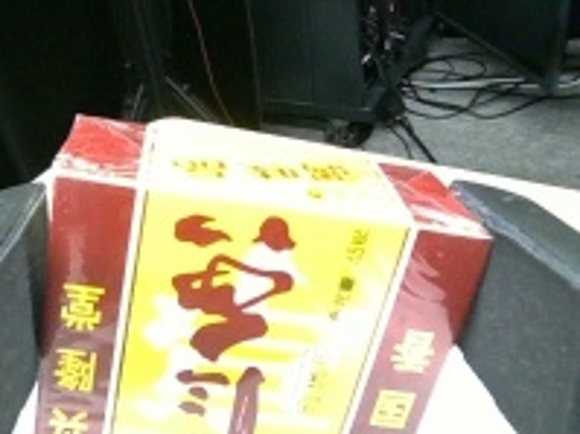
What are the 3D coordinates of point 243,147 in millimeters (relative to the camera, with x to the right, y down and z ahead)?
(-7, -11, 98)

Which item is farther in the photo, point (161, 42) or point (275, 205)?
point (161, 42)

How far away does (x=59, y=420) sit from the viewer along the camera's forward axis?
0.306ft

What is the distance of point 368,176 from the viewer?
0.321 ft

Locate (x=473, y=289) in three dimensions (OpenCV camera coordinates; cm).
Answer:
(2.5, 1.0, 9.5)

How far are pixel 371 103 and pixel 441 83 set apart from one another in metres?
0.308

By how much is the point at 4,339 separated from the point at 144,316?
0.066ft

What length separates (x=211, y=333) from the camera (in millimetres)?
91

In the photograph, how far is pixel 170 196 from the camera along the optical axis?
8.2cm

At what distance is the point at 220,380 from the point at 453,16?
6.540ft

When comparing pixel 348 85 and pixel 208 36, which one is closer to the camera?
pixel 208 36

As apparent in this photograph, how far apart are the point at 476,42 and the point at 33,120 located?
4.211 ft

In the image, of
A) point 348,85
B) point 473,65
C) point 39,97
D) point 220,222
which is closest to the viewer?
point 220,222

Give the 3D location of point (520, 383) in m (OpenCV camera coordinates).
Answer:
(0.029, 0.021, 0.088)

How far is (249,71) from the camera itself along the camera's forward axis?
1.358 metres

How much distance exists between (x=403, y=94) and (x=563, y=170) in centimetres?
49.9

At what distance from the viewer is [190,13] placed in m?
1.280

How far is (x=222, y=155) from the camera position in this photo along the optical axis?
3.67 inches

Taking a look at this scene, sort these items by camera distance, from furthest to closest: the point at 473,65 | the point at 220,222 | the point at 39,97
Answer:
the point at 473,65, the point at 39,97, the point at 220,222

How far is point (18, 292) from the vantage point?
78 mm

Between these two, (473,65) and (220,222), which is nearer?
(220,222)

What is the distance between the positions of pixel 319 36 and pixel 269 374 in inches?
60.86

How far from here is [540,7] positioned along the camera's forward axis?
159.7 centimetres
